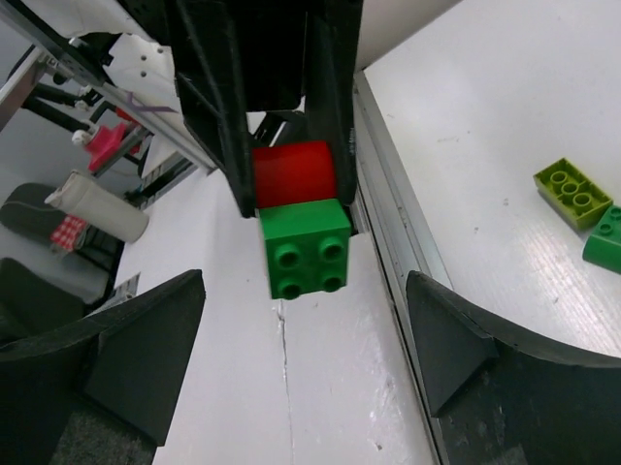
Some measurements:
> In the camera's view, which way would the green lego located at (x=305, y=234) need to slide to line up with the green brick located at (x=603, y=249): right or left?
right
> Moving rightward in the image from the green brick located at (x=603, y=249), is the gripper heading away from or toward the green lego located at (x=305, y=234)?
away from
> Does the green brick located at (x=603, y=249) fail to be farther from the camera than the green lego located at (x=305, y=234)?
no
